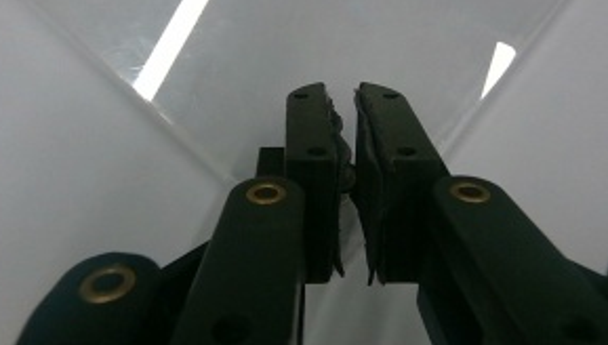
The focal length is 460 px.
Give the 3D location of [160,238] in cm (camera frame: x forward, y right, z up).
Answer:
(10.9, -3.4, -1.5)

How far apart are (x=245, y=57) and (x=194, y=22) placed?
18 mm

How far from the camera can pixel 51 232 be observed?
10.8 centimetres

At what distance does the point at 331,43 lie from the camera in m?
0.12

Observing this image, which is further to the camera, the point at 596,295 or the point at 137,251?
the point at 137,251

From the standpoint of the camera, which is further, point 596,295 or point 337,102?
point 337,102

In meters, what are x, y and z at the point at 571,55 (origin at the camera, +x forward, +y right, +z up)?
(0.129, 0.078, 0.034)

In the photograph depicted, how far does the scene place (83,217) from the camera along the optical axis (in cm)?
10.9

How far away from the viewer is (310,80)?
0.378 ft

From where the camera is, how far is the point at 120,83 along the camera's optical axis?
0.12 metres

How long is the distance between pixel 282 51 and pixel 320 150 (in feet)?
0.16

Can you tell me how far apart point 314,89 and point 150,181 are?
46 millimetres

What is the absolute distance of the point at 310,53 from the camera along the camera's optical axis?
12.4 centimetres

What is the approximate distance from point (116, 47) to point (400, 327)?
10.1 cm

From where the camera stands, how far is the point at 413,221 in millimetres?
83

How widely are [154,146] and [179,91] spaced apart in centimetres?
1.6

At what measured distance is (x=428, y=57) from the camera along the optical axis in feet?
0.41

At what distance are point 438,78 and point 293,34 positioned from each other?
42 millimetres

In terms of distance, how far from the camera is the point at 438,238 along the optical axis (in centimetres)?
7.4

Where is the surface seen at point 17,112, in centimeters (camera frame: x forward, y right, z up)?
(11.5, -7.2, 1.5)
